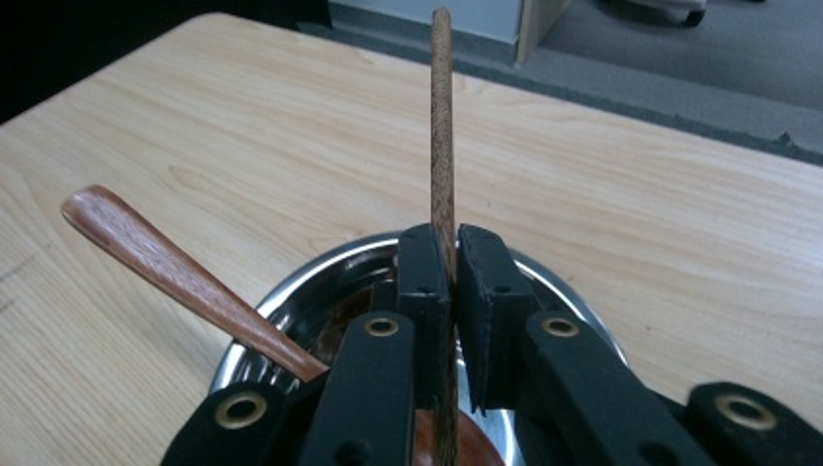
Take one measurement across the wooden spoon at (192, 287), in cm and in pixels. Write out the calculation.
Real span ≈ 1.4 cm
Opposite edges: (180, 304), (206, 270)
Span in the image = √((206 - 180)² + (304 - 270)²) = 43 px
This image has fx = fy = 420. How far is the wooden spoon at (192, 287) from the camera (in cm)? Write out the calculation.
Distance from the camera = focal length × real span / span in the image = 420 × 1.4 / 43 = 13.7 cm
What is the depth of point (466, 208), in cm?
24.5
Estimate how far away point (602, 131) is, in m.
0.280
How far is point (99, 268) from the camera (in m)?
0.233
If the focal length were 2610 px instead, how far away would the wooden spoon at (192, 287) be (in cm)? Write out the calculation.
Distance from the camera = focal length × real span / span in the image = 2610 × 1.4 / 43 = 85.0 cm
